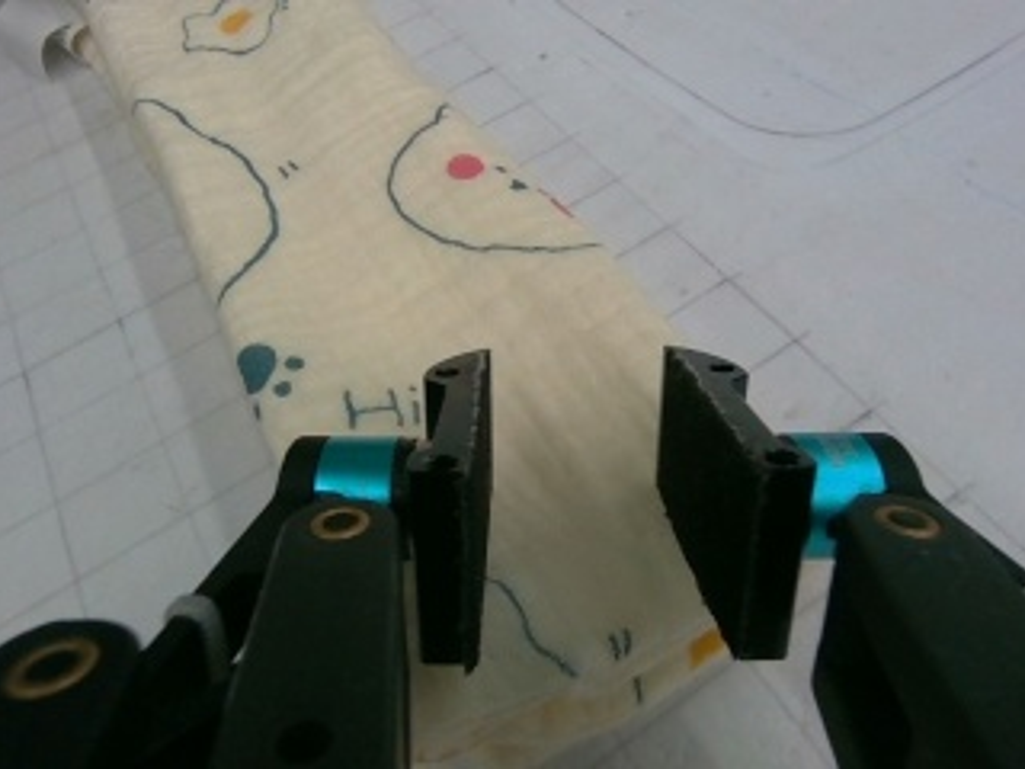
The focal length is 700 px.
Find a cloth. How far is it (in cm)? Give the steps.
Pixel: (389, 251)
Edges: (257, 409), (600, 249)
Span in the image = sqrt((600 - 257)^2 + (409 - 249)^2) = 378 px
Actual span ≈ 6.7 cm
Depth = focal length * actual span / span in the image = 700 * 6.7 / 378 = 12.4 cm
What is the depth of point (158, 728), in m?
0.056
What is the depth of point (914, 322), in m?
0.136
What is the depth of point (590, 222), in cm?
16.0
